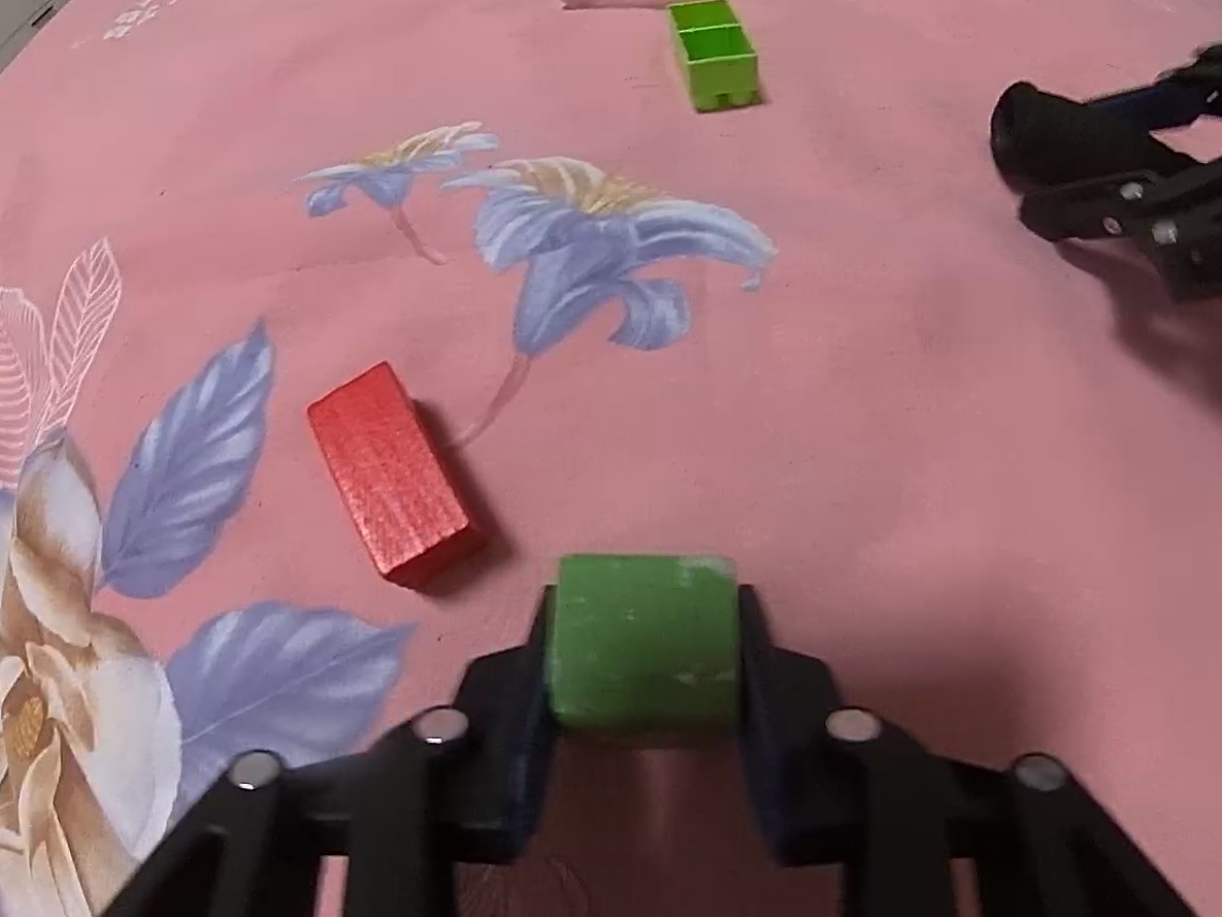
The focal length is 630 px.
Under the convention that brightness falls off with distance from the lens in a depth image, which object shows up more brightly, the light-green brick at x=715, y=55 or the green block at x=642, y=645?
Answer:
the green block
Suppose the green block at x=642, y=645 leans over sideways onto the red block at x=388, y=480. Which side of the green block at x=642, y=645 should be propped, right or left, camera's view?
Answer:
left
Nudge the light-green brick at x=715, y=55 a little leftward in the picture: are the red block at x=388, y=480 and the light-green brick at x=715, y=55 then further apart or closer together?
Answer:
closer together
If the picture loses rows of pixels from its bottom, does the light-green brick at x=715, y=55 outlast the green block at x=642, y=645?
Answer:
yes
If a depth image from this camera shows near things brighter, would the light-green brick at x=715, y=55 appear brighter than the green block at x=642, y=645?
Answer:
no
